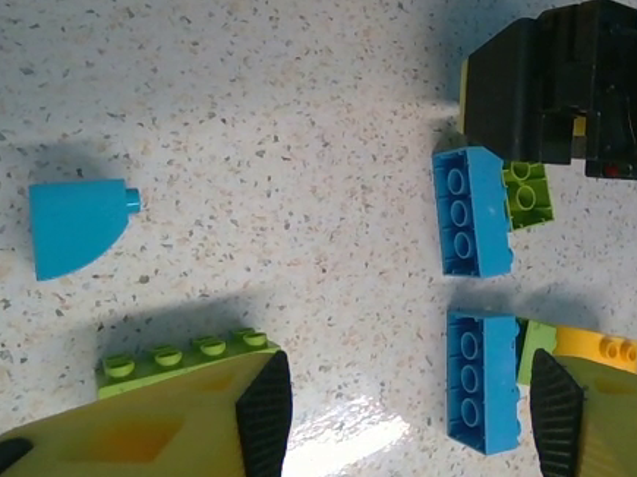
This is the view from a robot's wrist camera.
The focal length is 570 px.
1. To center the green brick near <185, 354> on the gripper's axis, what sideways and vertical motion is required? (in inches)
3.3 left, then 3.3 down
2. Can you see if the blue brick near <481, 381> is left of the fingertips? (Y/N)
N
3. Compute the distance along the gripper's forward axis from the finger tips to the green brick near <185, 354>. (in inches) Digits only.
3.5
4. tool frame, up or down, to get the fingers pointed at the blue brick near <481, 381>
down
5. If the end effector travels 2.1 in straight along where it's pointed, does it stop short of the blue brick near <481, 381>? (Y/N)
Y
